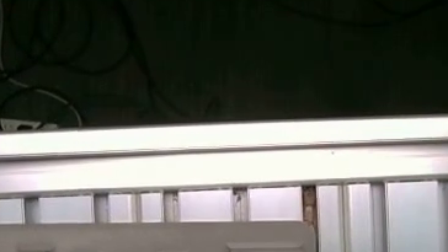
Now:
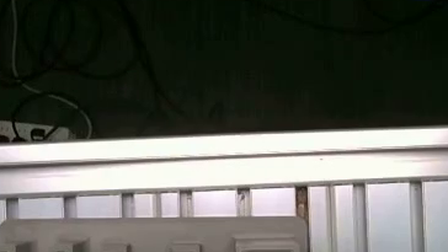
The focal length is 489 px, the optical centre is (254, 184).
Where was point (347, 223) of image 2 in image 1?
[363, 229]
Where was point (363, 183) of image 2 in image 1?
[382, 182]
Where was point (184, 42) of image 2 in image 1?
[178, 34]
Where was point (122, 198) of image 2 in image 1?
[95, 199]
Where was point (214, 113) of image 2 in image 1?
[210, 109]
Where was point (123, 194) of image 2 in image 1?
[96, 195]
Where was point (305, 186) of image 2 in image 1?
[314, 185]
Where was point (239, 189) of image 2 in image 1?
[235, 189]
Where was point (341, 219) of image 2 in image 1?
[356, 224]
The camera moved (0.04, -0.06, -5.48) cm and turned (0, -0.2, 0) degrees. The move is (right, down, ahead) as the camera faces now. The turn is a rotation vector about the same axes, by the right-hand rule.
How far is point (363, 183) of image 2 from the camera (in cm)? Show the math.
In image 1: (382, 182)
Lens distortion: small
With the camera's turn undone = (382, 182) rotated by (0, 0.2, 0) degrees = (384, 182)
Parallax in x = 384 − 363 = 21 px
Pixels from centre = 384 − 254 = 130 px
Depth = (focal length × move right − pixels from centre × move ahead) ÷ parallax = (489 × 0.04 − 130 × (-5.48)) ÷ 21 = (19.56 − (-712.4)) ÷ 21 = 731.96 ÷ 21 = 34.9 cm
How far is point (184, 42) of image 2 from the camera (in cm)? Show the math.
In image 1: (178, 34)
Lens distortion: small
With the camera's turn undone = (178, 34) rotated by (0, 0.2, 0) degrees = (180, 34)
Parallax in y = 34 − 42 = -8 px, too small to triangulate
Estimated depth ≈ 116.5 cm
